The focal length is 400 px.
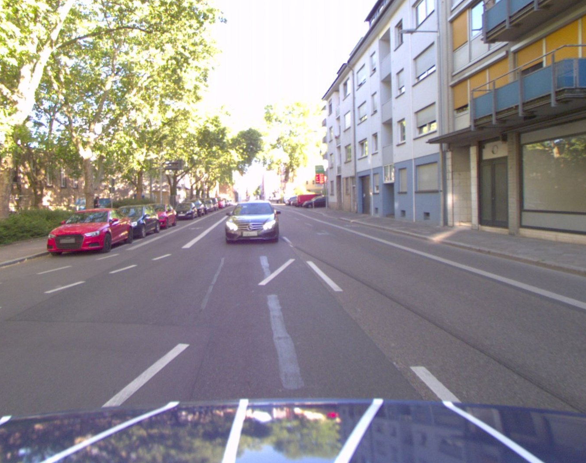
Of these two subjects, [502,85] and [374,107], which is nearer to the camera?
[502,85]

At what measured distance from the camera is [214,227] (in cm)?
2254

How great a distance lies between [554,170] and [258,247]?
983cm

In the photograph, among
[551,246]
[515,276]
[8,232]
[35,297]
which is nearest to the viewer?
[35,297]

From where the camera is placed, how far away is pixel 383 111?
26.3 metres

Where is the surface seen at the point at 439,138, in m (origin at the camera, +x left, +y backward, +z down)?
(-5.81, -16.75, -3.83)

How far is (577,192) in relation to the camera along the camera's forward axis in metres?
14.0

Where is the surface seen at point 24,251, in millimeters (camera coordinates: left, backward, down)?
(9228, -12607, 699)

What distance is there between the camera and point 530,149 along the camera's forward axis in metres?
13.7

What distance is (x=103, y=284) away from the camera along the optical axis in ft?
26.1

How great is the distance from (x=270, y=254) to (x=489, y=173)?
9.14 m

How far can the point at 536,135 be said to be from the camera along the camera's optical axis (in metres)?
12.9

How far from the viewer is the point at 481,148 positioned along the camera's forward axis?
15686 mm

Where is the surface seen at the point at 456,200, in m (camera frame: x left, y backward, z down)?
(-6.78, -17.81, -1.40)

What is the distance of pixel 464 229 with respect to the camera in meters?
17.1

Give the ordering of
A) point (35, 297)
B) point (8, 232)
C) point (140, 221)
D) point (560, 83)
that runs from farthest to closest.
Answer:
point (140, 221) → point (8, 232) → point (560, 83) → point (35, 297)

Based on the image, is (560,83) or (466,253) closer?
(560,83)

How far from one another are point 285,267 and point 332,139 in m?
33.9

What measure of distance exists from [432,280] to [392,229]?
11.3 metres

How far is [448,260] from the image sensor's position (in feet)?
36.0

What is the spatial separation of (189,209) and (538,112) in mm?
25112

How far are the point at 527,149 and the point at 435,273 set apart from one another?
7.26 meters

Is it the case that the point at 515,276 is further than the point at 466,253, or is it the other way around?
the point at 466,253
